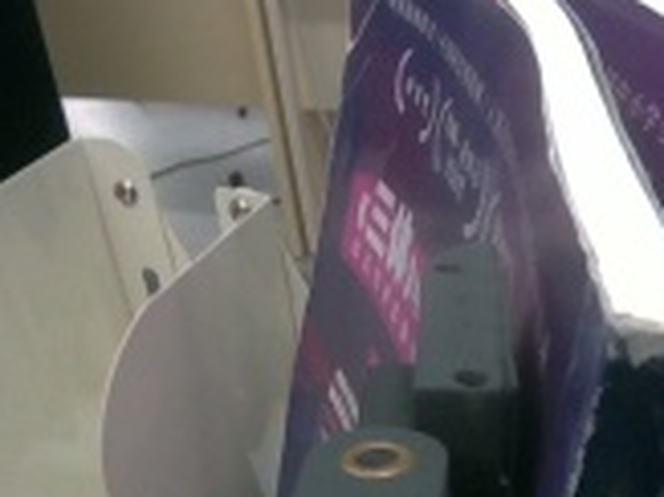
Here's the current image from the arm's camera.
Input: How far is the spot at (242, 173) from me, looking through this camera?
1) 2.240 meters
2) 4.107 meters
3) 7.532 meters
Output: 1) 2.240 meters
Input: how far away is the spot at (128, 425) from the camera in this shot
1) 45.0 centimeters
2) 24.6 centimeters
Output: 2) 24.6 centimeters
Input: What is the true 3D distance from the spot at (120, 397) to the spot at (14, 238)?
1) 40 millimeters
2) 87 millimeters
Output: 2) 87 millimeters
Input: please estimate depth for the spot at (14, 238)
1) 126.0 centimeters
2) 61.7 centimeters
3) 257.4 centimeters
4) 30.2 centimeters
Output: 4) 30.2 centimeters
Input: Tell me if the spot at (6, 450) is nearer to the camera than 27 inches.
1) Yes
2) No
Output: 1) Yes
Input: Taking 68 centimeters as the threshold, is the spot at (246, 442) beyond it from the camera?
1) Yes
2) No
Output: 2) No
